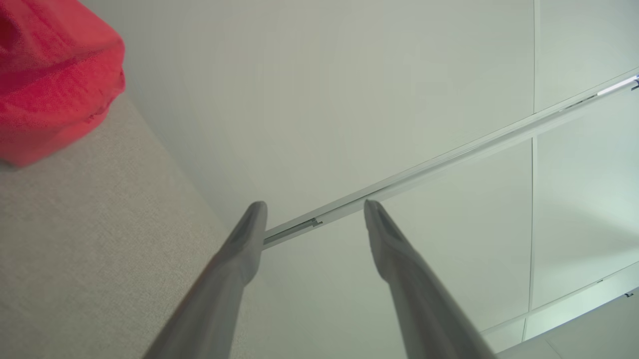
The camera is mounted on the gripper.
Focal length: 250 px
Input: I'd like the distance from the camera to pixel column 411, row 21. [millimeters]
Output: approximately 583 mm
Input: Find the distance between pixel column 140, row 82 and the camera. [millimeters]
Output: approximately 547 mm
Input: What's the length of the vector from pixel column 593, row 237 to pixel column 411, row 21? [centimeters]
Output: approximately 122.0 cm
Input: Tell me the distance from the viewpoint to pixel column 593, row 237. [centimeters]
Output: approximately 99.4 cm
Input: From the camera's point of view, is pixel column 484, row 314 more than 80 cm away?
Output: yes
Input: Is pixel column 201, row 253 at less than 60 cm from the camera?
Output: yes
